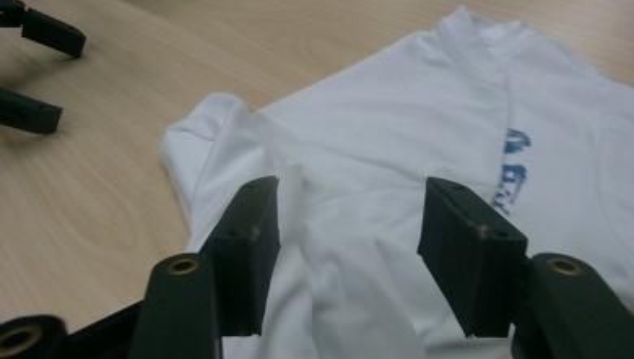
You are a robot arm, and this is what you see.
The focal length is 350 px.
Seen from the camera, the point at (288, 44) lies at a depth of 28 centimetres.
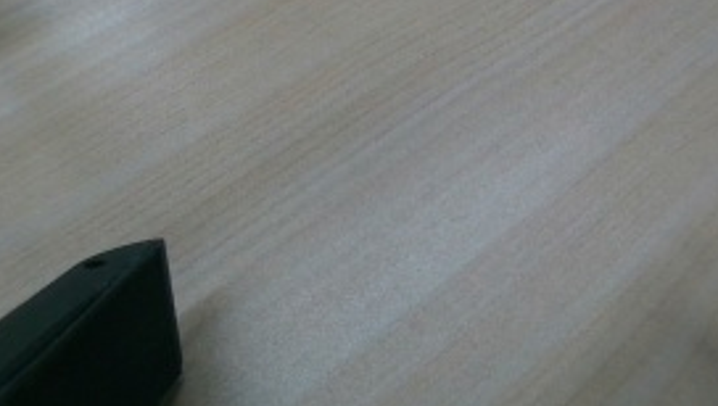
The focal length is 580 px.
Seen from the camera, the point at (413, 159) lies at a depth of 12 centimetres.
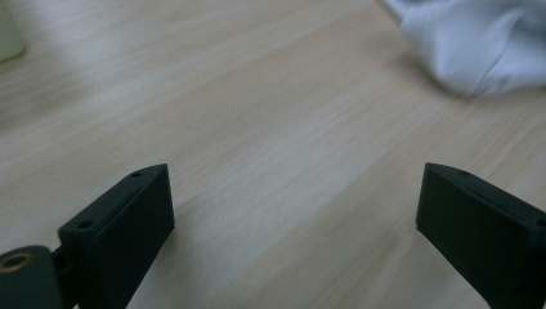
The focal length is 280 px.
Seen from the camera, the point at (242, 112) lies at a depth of 13 centimetres.
